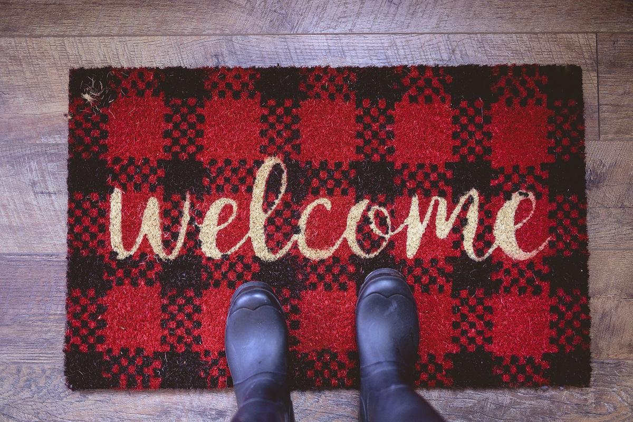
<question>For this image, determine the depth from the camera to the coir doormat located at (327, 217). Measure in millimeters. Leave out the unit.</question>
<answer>651</answer>
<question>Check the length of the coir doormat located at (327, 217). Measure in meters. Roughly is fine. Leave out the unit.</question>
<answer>0.75</answer>
